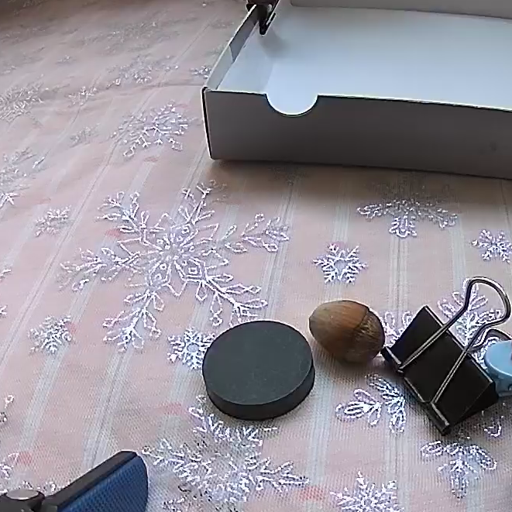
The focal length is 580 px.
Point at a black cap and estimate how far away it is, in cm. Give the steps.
Pixel: (258, 369)
Edges: (205, 382), (312, 358)
Size in the image = sqrt((312 - 205)**2 + (382 - 358)**2) = 110 px
Physical size ~ 3.3 cm
Distance from the camera = focal length * physical size / size in the image = 580 * 3.3 / 110 = 17.4 cm
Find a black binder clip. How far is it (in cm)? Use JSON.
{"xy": [439, 372], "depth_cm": 16.7}
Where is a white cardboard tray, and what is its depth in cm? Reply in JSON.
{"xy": [383, 68], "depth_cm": 31.2}
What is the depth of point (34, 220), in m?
0.22
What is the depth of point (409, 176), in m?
0.24
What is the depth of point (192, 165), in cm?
24.6
